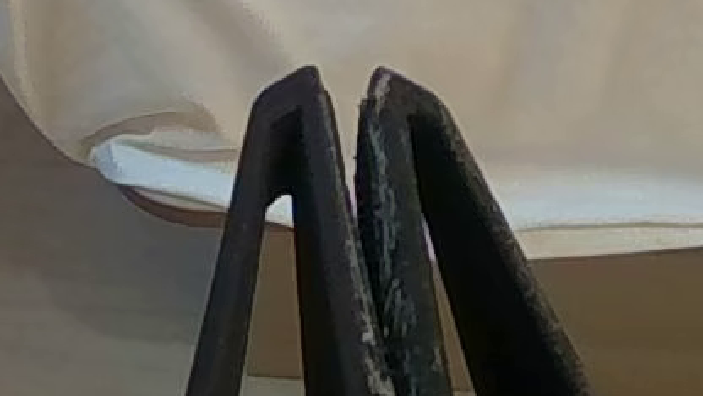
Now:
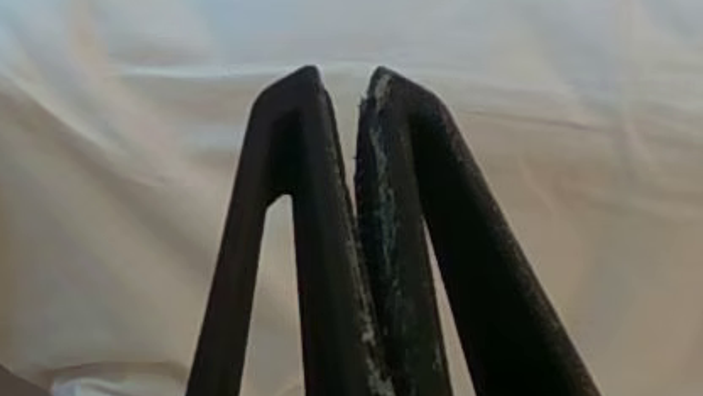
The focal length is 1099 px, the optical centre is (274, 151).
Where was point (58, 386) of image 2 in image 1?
[95, 150]
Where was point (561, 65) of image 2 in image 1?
out of view
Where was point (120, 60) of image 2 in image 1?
out of view
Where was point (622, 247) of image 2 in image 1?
out of view
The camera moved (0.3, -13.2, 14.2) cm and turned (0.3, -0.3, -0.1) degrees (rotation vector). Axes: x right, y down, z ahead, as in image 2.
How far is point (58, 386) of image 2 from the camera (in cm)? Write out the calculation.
In image 1: (95, 150)
Lens distortion: small
With the camera's turn undone = (95, 150) rotated by (-0.3, 0.3, 0.1) degrees = (101, 155)
Disparity in y = 155 - 386 = -231 px
Pixels from centre = 155 - 151 = 4 px
Depth = (focal length * move down - pixels from centre * move ahead) / disparity = (1099 * (-13.2) - 4 * 14.2) / (-231) = (-14506.8 - 56.8) / (-231) = -14563.6 / (-231) = 63.0 cm
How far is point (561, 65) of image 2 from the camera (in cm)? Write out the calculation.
In image 1: out of view, so can't triangulate
Depth by eye: about 46.3 cm
